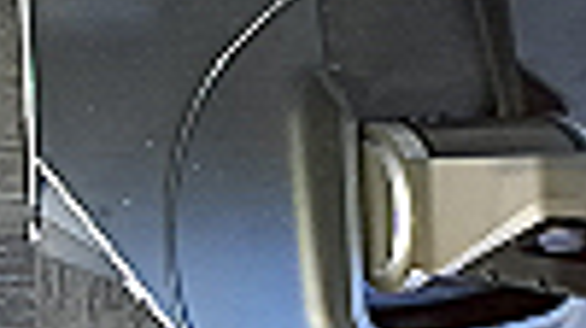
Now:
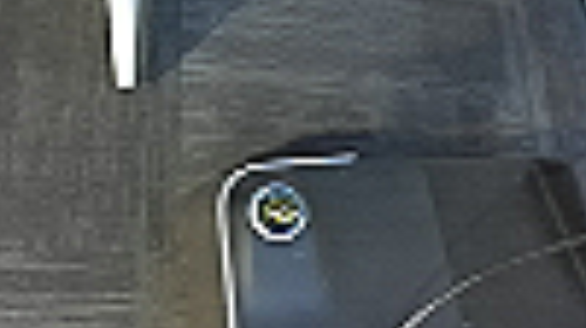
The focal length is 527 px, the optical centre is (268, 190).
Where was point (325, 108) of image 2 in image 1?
out of view
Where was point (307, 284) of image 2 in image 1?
out of view
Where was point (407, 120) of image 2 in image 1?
out of view
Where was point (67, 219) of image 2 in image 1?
out of view
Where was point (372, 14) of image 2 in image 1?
out of view
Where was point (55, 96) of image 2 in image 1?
out of view
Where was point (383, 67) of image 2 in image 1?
out of view
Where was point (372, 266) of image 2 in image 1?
out of view
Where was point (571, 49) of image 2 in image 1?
out of view
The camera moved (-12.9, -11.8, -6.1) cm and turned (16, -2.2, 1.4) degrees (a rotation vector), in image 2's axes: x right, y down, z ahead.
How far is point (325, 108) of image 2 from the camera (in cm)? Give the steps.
Match in image 1: out of view, so can't triangulate
Depth by eye ≈ 84.9 cm
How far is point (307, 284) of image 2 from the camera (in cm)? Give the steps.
Match in image 1: out of view, so can't triangulate
Depth by eye ≈ 48.6 cm
